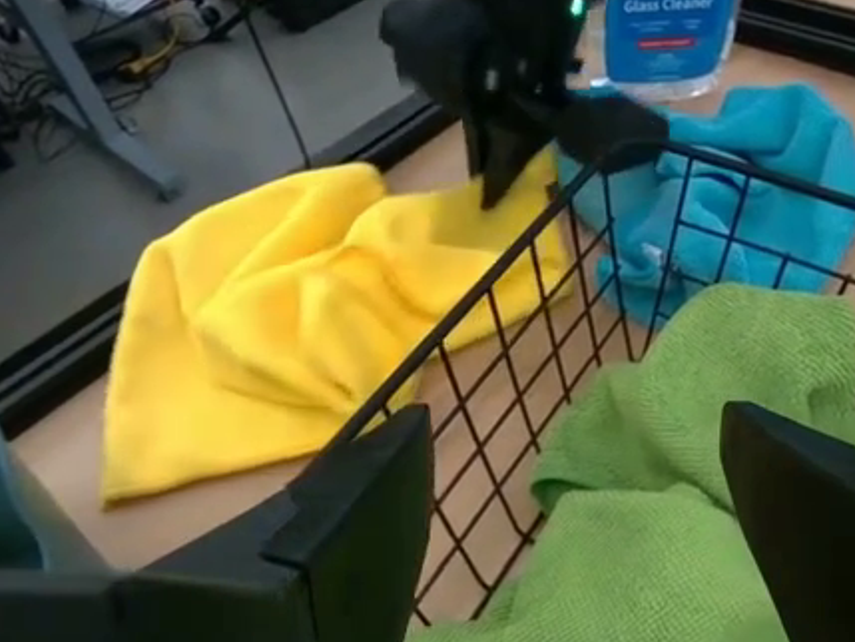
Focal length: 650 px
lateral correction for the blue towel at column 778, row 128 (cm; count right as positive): 16.4
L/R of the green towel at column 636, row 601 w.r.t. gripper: right
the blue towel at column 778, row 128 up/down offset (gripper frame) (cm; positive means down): -3.4
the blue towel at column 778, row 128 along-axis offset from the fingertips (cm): 35.3
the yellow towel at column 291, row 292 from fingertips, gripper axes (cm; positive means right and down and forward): (-13.7, 5.0, 25.3)
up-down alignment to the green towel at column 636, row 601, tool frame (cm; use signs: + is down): 9.5
